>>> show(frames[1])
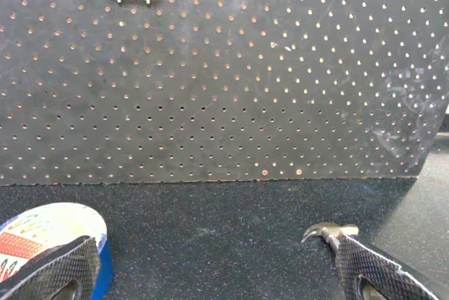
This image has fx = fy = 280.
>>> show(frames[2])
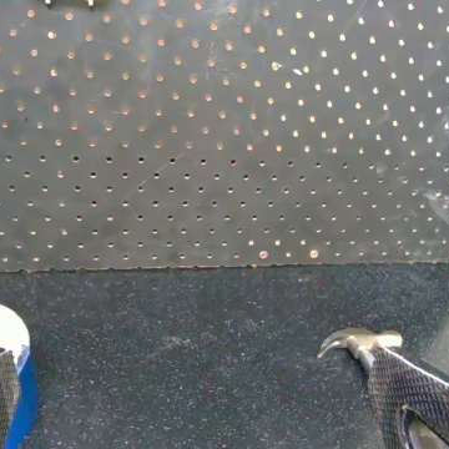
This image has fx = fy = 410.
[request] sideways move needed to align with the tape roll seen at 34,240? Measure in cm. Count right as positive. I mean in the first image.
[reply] -17.2
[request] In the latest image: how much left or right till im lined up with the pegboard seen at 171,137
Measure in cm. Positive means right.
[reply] -2.3
